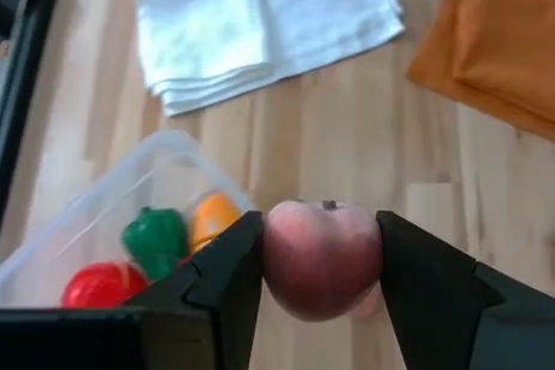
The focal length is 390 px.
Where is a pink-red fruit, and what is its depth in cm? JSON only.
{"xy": [320, 259], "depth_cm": 8.9}
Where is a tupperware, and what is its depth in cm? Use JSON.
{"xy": [84, 227], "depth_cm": 34.3}
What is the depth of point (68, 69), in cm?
39.6
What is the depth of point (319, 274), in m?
0.089
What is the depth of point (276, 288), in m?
0.096
